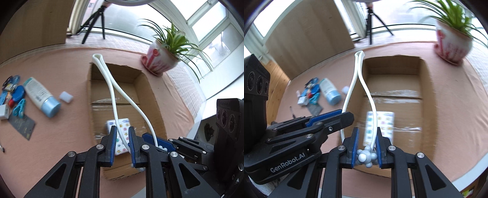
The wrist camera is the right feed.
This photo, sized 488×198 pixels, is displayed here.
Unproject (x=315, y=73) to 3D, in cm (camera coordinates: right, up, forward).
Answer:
(-27.5, 16.9, 43.6)

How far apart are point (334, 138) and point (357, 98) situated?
0.133 meters

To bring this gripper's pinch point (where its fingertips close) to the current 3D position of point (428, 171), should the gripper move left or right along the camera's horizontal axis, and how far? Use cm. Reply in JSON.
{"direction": "right", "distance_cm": 4.9}

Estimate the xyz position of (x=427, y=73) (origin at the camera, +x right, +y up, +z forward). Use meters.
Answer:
(0.144, 0.075, 0.180)

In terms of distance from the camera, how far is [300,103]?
334mm

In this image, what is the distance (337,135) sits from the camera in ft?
0.811

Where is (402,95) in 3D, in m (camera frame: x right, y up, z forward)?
(0.093, 0.025, 0.236)

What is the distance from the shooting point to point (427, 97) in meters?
0.182

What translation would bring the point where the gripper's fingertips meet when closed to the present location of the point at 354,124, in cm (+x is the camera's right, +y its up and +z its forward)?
(-3.0, -1.3, 10.2)

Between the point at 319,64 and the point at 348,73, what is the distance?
0.281 m

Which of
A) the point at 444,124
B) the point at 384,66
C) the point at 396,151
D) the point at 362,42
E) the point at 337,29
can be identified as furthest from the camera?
the point at 362,42

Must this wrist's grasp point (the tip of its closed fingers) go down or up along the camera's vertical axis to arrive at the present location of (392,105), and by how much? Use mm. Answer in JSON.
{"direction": "up", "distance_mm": 34}

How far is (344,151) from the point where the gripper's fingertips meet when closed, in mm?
60

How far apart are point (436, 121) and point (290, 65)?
31.18 inches

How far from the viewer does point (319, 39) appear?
36.4 centimetres

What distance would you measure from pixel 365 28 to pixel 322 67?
1.097 feet

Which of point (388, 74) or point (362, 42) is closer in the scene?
point (388, 74)

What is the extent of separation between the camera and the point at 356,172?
0.192 metres

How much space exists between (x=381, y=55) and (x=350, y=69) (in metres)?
0.135

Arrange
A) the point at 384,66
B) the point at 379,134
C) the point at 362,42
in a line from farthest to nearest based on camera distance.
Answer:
the point at 362,42, the point at 384,66, the point at 379,134

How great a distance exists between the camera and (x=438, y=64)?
246 millimetres

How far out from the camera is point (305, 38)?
33.4 centimetres

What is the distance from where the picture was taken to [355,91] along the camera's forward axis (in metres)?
0.230

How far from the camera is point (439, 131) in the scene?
0.174m

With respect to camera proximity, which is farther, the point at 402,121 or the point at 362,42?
the point at 362,42

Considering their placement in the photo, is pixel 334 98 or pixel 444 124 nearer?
pixel 444 124

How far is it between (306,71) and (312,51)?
0.489 feet
